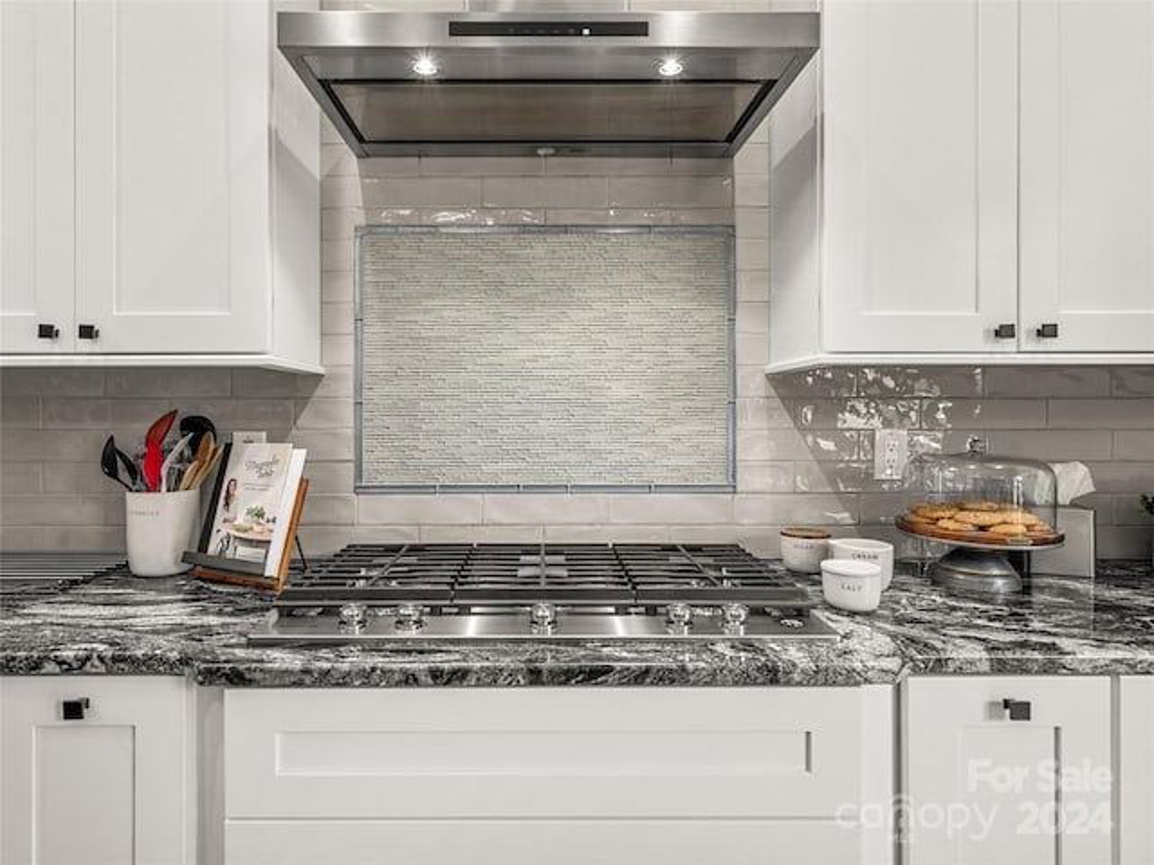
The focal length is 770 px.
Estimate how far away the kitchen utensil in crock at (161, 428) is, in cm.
190.9
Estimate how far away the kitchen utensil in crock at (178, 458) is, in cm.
187.7
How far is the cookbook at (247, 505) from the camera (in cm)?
178.2
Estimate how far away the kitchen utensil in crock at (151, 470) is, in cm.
183.6
